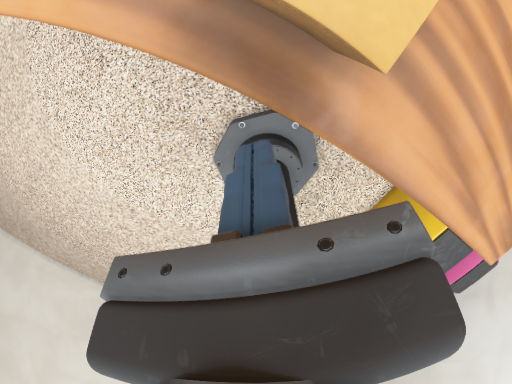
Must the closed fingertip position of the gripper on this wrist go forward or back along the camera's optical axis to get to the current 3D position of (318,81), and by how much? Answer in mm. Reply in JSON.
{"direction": "back", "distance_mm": 21}

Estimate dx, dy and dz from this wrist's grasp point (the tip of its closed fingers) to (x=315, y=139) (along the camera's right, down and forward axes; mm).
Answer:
(265, -211, 862)

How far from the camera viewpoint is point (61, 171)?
3.568ft

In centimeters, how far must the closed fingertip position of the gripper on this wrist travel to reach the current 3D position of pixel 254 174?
3.7

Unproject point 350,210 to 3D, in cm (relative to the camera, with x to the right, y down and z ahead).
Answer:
(55.5, 10.9, 130.8)

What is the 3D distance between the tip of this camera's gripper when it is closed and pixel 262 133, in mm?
822

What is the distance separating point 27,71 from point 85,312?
209.9 cm

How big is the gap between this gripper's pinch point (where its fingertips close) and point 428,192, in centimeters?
17.7

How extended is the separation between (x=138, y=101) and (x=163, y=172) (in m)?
0.382

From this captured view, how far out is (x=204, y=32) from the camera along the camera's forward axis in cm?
11.1

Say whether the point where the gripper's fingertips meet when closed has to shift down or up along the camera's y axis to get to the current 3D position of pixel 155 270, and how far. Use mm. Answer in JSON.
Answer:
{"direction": "down", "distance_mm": 50}

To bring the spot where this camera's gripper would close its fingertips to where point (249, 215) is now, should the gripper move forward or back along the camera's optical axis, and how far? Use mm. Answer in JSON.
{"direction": "back", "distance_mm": 54}

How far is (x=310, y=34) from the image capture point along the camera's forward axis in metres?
0.106

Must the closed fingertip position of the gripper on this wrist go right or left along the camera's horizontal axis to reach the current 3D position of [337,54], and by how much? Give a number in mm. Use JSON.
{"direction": "right", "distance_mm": 48}

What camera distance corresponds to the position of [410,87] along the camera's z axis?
0.423ft

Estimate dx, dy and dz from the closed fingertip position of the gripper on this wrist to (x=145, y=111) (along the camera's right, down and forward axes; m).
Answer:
(-0.480, -0.325, 0.755)

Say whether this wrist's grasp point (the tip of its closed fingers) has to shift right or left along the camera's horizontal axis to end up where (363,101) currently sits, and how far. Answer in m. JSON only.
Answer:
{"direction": "right", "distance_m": 0.071}

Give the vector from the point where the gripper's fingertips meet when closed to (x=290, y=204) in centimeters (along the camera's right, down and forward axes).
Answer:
(10.9, 6.4, 59.0)

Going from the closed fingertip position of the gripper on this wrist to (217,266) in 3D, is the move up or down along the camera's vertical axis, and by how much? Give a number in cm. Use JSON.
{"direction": "down", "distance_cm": 4.6}

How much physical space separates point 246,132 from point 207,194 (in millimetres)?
432
